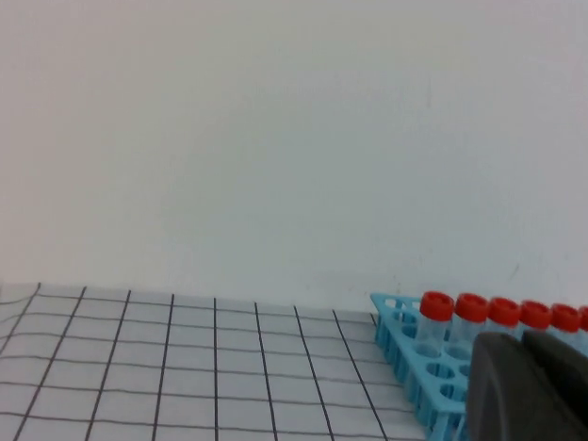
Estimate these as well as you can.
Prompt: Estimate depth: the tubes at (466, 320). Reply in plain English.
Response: The depth is 20.1 inches.

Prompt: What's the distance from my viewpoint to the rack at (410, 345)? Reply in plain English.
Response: Its depth is about 20.7 inches.

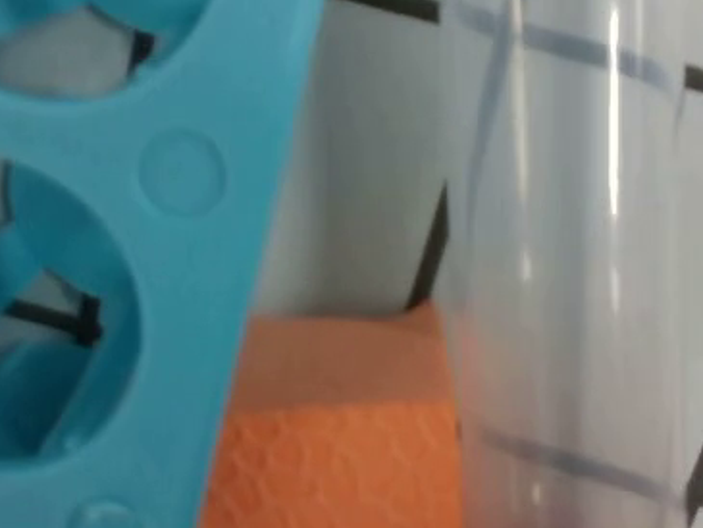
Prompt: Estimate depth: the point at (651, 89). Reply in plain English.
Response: The depth is 5.1 inches.

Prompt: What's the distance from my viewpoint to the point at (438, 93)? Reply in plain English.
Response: Its depth is about 5.4 inches.

